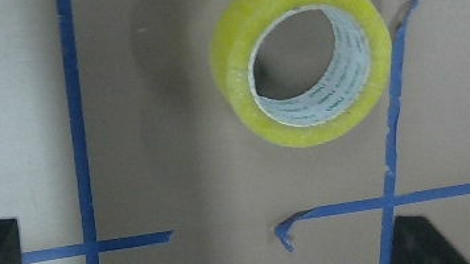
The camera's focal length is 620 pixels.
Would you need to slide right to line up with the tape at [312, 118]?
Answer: Yes.
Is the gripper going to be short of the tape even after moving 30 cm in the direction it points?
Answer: No.
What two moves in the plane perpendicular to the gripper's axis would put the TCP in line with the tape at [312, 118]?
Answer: Right: 8.5 cm and down: 3.8 cm.
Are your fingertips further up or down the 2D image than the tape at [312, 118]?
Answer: Down.
